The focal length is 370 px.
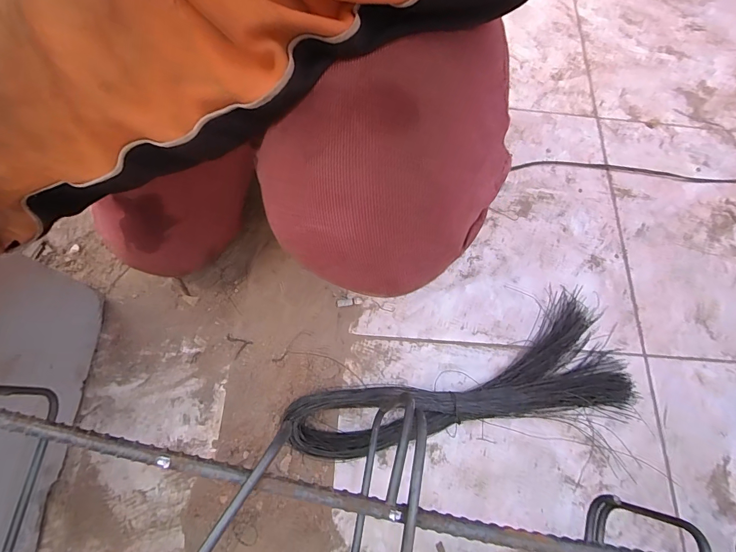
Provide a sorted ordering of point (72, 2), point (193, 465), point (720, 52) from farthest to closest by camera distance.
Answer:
1. point (720, 52)
2. point (193, 465)
3. point (72, 2)

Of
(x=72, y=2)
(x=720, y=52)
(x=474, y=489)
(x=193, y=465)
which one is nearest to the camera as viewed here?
(x=72, y=2)

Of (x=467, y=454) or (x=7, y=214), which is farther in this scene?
(x=467, y=454)

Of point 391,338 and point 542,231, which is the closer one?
point 391,338

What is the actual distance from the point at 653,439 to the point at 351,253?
0.506m

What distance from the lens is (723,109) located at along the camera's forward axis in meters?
0.684

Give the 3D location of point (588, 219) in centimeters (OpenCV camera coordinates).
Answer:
(33.5, -8.6, 56.3)

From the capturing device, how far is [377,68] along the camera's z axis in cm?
15.4

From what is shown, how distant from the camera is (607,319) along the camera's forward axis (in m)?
0.504

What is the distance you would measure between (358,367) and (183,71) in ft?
1.224

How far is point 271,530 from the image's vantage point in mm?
396

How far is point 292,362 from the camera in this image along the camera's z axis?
1.515 feet

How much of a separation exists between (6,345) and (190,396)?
17.6 cm

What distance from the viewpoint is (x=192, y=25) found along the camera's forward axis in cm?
14.8

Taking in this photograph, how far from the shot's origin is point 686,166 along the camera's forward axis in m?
0.625

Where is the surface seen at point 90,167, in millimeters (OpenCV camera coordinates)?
(-138, -54, 183)

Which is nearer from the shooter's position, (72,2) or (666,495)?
(72,2)

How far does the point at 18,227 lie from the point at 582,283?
23.01 inches

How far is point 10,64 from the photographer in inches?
5.96

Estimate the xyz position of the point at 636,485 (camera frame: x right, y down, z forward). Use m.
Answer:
(0.314, 0.244, 0.433)

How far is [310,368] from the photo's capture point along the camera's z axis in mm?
461

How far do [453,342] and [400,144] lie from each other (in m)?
0.374

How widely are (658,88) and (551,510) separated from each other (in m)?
0.747
